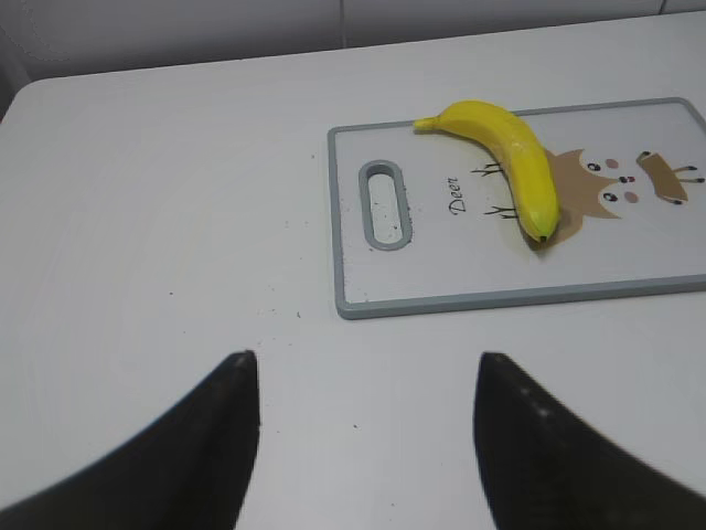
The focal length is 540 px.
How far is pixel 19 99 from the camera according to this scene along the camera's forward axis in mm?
621

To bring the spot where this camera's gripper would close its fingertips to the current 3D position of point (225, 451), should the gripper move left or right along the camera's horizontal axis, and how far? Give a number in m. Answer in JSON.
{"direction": "left", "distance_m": 0.025}

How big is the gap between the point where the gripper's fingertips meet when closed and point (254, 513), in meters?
0.249

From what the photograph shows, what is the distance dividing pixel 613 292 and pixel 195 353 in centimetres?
31.2

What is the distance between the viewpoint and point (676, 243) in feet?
1.408

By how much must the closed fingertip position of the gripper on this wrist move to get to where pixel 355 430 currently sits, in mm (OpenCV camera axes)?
(-3, 86, 234)

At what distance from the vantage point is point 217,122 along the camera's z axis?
0.576 meters

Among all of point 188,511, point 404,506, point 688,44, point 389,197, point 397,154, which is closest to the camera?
point 188,511

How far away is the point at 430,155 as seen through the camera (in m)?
0.516

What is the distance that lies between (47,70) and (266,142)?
0.342m

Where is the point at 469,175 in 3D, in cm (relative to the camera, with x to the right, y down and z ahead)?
(10.3, -6.7, 49.4)

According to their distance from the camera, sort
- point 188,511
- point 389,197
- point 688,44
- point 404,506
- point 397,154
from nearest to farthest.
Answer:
point 188,511, point 404,506, point 389,197, point 397,154, point 688,44

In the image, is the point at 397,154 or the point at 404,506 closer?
the point at 404,506

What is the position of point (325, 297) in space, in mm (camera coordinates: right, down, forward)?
(-24, 38, 422)

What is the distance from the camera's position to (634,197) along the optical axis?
1.518 ft

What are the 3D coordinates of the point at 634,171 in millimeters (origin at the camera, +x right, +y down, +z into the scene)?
(245, -68, 482)

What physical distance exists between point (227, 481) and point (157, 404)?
30.6 cm

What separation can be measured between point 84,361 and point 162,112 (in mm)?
301

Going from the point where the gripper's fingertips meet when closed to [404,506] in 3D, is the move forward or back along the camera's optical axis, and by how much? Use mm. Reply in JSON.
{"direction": "forward", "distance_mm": 203}

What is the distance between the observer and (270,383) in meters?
0.378

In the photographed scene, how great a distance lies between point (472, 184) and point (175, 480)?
44.1cm

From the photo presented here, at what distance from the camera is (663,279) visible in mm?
409

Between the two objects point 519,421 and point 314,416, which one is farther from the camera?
point 314,416

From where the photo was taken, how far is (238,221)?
481 mm

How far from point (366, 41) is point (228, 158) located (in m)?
0.261

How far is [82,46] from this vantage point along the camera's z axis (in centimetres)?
66.1

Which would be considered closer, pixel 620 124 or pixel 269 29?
pixel 620 124
